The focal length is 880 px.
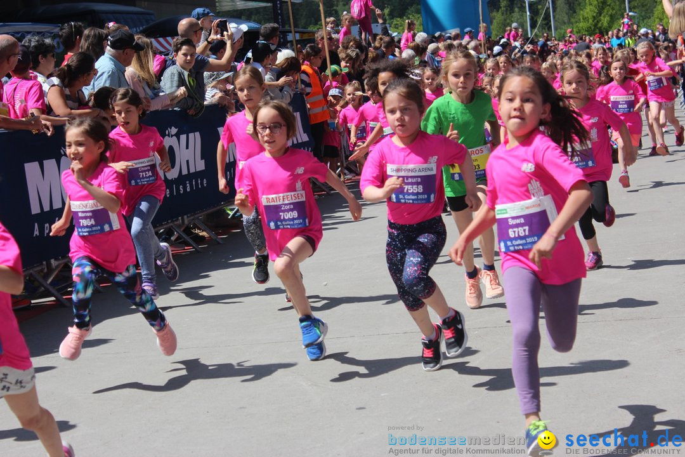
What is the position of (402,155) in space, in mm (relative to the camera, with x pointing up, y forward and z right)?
(439, 5281, 359)

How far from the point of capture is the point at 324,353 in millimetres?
5680

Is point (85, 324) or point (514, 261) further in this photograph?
point (85, 324)

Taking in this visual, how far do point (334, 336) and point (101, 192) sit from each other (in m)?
1.91

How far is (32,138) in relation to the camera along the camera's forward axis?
7.43m

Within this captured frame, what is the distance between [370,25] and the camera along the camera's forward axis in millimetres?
19500

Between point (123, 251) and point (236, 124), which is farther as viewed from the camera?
point (236, 124)

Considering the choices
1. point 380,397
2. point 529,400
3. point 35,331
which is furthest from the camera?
point 35,331

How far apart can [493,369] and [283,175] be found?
6.02 ft

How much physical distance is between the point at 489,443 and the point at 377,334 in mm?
2127

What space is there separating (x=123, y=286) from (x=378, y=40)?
12.2 metres

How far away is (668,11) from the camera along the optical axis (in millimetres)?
7484

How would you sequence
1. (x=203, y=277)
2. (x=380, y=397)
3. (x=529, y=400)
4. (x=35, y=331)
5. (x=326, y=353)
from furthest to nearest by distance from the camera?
(x=203, y=277), (x=35, y=331), (x=326, y=353), (x=380, y=397), (x=529, y=400)

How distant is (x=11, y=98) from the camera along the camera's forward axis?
7.87m

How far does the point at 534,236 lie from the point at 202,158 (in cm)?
679

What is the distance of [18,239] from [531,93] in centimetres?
481

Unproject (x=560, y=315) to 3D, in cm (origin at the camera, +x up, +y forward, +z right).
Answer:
(-40, 405, 100)

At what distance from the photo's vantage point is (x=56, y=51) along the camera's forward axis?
955 cm

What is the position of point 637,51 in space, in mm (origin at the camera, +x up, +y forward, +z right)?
(3127, 15547, 5207)

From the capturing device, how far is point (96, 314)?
7.52 metres

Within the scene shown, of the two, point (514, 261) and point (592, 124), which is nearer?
point (514, 261)

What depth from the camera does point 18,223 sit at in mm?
7266

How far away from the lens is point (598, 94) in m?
12.7
